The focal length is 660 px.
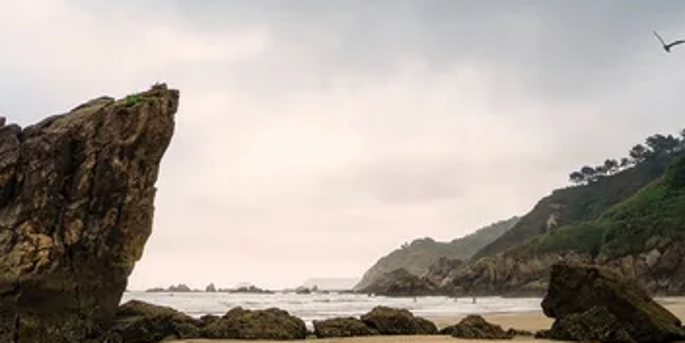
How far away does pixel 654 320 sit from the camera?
24097 millimetres

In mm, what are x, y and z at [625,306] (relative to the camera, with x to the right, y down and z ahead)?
(9814, 4712, 24725)

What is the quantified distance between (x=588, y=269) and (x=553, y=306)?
6.88 feet

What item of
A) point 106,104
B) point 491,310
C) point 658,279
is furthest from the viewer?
point 658,279

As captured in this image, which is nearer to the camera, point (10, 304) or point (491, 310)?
point (10, 304)

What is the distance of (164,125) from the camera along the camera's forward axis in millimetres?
28909

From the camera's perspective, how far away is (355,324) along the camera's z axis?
29.6 m

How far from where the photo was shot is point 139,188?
92.8ft

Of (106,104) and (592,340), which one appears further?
(106,104)

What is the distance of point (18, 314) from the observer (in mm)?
23595

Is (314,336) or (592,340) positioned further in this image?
(314,336)

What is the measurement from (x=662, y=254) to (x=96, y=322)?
75.5 meters

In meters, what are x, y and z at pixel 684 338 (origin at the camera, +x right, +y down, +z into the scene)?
(11.31, 5.54, 23.89)

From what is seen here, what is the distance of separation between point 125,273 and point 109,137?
612 centimetres

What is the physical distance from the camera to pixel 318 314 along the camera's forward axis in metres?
59.8

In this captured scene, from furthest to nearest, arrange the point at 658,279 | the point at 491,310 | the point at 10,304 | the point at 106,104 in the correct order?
1. the point at 658,279
2. the point at 491,310
3. the point at 106,104
4. the point at 10,304

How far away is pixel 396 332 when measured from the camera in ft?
97.5

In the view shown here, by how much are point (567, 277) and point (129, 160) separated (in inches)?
730

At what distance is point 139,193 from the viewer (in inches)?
1116

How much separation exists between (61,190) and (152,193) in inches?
165

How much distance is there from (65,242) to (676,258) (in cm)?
7617

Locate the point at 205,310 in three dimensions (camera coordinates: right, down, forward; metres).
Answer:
(-16.05, 16.15, 75.93)

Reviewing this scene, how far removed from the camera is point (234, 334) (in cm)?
2742
